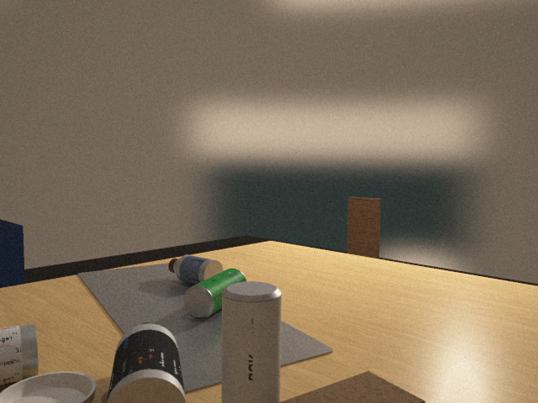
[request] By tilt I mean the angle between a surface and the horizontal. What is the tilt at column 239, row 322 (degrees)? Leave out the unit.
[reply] 90
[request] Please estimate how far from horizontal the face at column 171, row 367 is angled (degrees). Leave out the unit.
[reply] 43
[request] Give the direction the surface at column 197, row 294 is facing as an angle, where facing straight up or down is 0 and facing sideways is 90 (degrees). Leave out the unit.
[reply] 90
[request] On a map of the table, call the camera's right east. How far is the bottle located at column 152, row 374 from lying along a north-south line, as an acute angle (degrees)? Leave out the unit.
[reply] 15
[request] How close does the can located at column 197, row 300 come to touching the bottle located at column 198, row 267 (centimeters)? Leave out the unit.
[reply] 4.5
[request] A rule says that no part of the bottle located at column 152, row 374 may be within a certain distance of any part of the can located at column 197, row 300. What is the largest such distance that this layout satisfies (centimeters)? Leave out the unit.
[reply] 14.0
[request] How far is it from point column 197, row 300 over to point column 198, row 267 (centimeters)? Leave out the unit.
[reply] 17.7
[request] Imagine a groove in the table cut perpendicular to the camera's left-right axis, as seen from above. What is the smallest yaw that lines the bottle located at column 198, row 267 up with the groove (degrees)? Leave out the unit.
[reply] 53
